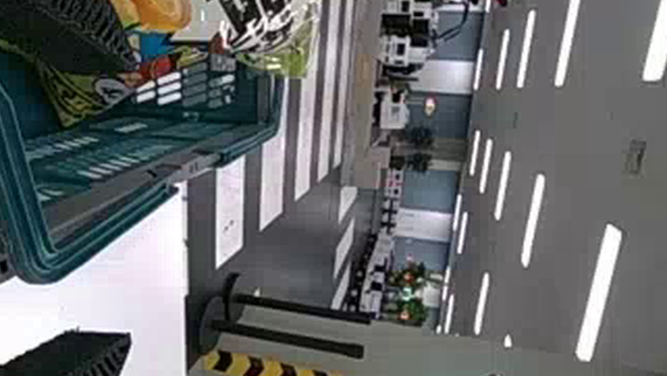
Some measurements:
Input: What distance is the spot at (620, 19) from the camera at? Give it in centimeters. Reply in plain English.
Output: 438 centimetres, roughly.
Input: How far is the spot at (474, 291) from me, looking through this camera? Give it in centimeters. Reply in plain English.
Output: Looks like 957 centimetres.
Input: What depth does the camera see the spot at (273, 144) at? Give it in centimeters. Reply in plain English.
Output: Estimated at 334 centimetres.
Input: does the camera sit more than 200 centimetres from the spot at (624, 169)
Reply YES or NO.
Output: YES.
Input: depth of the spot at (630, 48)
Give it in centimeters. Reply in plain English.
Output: It's 406 centimetres away.
